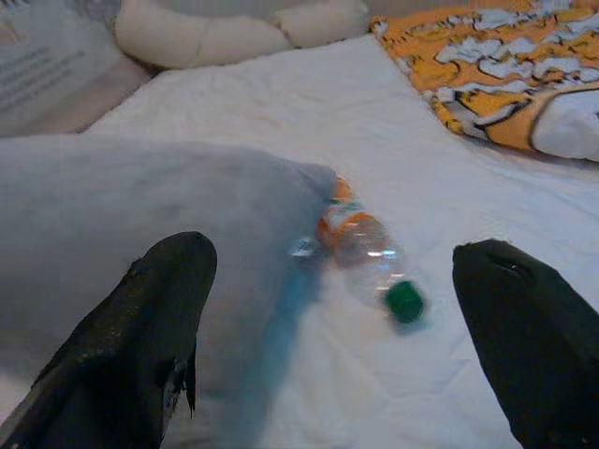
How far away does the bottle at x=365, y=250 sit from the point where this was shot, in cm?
Approx. 36 centimeters

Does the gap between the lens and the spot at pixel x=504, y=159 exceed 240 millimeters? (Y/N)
Y

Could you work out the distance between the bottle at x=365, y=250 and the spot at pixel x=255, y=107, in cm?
Approx. 51 centimeters

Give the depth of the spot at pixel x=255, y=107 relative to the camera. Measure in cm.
Approx. 77 centimeters

